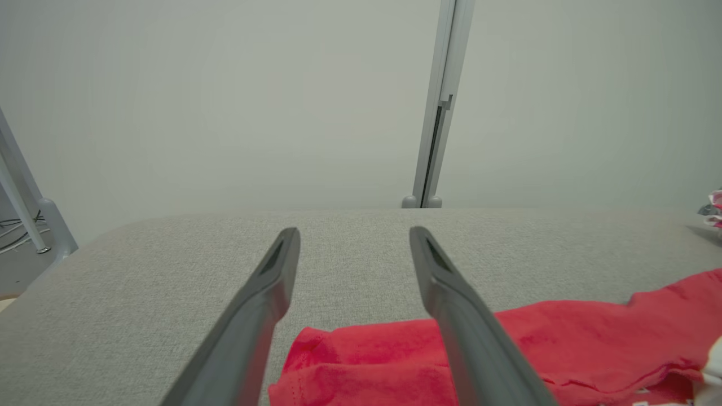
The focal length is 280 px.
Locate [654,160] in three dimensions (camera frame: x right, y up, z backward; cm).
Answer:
(87.9, 16.5, -78.6)

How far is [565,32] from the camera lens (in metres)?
0.61

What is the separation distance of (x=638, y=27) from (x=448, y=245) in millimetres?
792

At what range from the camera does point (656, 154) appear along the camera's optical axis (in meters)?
0.78

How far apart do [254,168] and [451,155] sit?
1.680 feet

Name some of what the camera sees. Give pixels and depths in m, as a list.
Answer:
- garment [564,338]: 0.207 m

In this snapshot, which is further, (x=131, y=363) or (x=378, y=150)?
(x=378, y=150)

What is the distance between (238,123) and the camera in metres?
0.64

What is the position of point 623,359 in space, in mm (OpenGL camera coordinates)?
(191, -106, -191)

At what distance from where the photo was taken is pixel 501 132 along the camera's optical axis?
2.327ft

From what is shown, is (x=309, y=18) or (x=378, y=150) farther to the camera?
(x=378, y=150)

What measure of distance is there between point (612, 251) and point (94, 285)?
0.61m

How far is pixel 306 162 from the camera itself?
702 millimetres

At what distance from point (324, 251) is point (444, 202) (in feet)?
1.79

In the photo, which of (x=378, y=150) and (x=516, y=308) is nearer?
(x=516, y=308)

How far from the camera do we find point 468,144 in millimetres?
718

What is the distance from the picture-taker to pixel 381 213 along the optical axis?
1.364 ft

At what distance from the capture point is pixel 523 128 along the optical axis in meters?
0.71
